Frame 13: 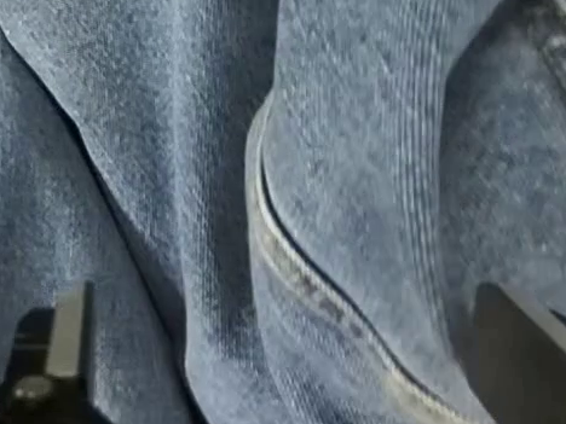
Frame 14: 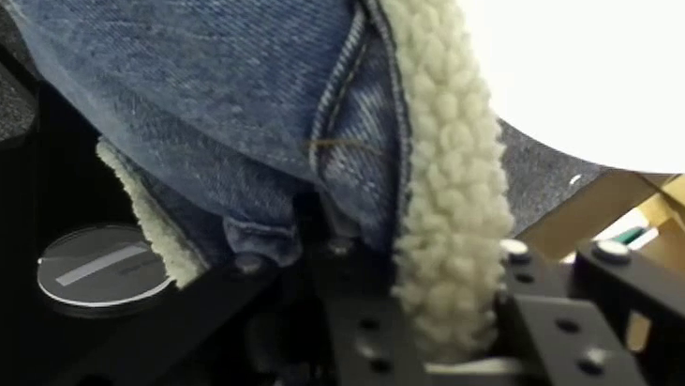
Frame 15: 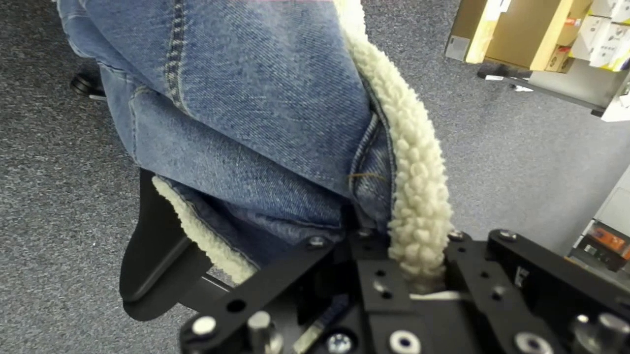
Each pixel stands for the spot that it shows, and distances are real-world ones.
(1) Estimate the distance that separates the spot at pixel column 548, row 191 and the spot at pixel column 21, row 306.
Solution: 185.1 inches.
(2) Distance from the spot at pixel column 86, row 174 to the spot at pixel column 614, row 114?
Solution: 90.9 inches.
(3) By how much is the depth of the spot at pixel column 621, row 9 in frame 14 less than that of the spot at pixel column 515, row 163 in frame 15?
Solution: 96.1 inches.
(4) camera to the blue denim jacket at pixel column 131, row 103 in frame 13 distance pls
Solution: 11.5 inches.
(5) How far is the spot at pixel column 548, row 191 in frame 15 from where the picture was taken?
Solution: 154.3 inches.
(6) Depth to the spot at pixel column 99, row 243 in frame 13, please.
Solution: 11.9 inches.
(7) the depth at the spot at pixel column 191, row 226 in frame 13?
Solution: 10.9 inches.
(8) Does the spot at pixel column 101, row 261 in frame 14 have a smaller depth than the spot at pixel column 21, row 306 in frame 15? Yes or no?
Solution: Yes.
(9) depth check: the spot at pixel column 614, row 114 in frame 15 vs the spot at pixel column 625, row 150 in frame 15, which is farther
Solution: The spot at pixel column 625, row 150 in frame 15.
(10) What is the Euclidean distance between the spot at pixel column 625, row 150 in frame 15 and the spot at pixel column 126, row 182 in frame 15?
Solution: 245.6 inches.
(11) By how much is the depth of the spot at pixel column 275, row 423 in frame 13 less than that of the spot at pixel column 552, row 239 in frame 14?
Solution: 68.9 inches.
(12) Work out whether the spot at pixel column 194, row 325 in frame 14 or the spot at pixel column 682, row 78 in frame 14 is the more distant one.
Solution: The spot at pixel column 682, row 78 in frame 14.
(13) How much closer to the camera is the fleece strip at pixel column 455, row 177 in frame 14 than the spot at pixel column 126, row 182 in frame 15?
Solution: 46.0 inches.
